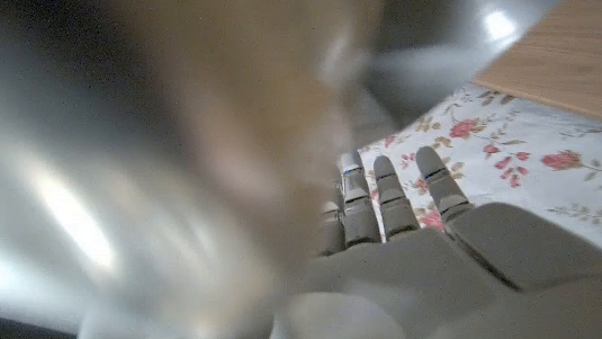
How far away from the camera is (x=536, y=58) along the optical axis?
0.391 meters

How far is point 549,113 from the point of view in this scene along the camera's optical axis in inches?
17.43

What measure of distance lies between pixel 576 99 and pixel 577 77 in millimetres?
43

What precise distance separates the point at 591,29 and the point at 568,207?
8.29 inches

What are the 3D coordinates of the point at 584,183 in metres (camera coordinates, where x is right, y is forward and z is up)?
(0.405, 0.356, -0.018)

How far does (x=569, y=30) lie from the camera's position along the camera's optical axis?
324 mm

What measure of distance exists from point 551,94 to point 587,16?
5.62 inches

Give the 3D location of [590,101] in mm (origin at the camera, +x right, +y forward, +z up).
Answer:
(417, 364, 89)

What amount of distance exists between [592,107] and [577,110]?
2.5cm

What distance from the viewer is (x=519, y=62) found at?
0.422 m

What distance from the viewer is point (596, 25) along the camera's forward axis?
29.7 cm

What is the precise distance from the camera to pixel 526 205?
38.9cm

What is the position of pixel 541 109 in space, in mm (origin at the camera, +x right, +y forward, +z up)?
(435, 455, 98)

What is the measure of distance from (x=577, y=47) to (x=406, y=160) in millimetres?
323

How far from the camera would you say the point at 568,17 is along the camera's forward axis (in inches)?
12.43

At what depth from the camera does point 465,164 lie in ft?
1.635

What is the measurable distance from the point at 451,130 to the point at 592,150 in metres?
0.224

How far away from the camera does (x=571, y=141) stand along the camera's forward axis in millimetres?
396
